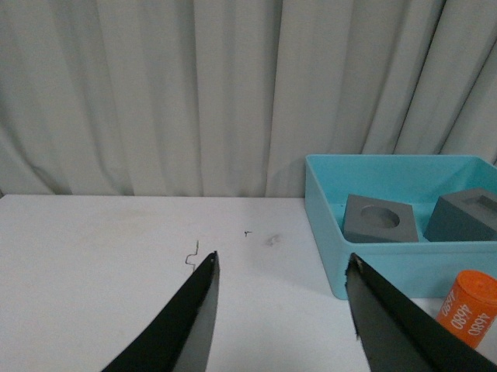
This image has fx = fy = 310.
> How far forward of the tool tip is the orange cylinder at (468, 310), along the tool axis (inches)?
about 5.3 in
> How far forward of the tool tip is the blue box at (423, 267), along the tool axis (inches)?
about 7.6 in
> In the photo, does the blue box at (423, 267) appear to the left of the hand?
nope
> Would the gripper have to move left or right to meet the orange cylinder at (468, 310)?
right
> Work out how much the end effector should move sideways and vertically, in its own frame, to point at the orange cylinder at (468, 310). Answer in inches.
right by 8.6 in, then down by 7.7 in
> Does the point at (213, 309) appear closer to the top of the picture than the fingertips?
nope
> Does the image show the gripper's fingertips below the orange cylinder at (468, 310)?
nope
